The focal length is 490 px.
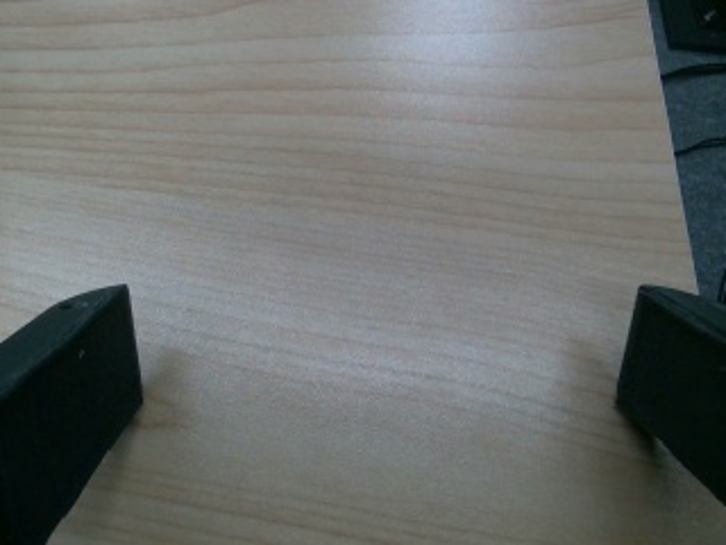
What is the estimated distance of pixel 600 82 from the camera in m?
0.136

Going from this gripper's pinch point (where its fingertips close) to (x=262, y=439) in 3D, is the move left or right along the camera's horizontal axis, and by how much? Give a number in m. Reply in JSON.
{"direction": "left", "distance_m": 0.022}

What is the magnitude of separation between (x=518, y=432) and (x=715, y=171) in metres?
1.165

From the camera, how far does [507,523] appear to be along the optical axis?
3.43 inches

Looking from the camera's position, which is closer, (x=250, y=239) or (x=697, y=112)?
(x=250, y=239)

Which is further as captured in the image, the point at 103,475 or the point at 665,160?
the point at 665,160

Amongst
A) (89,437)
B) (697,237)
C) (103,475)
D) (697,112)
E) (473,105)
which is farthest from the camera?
(697,112)

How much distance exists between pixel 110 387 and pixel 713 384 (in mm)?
85

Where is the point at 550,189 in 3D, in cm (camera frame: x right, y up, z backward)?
(4.4, 2.0, -12.0)

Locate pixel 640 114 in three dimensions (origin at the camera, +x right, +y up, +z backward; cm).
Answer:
(7.2, 4.1, -13.1)

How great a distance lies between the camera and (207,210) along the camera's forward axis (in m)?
0.113

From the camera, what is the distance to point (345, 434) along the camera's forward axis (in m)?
0.093

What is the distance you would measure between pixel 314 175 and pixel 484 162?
0.042 metres

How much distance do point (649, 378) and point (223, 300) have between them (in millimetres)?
79

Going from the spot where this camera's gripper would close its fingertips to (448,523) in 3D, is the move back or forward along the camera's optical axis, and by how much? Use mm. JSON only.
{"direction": "back", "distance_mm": 26}

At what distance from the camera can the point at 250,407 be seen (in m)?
0.094

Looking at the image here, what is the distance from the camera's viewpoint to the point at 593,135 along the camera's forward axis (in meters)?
0.128

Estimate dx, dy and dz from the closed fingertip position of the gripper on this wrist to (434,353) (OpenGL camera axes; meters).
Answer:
(0.011, -0.010, 0.012)

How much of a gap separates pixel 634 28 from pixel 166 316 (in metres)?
0.151

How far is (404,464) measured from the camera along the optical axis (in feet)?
0.298

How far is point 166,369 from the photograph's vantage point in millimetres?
96

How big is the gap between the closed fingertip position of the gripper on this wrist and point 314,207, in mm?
26

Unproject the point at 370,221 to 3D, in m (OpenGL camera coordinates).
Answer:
(0.002, 0.012, -0.114)

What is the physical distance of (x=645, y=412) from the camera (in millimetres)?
83

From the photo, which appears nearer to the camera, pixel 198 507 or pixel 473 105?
pixel 198 507

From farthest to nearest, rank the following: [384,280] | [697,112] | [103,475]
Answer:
[697,112], [384,280], [103,475]

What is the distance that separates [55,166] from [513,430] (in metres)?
0.120
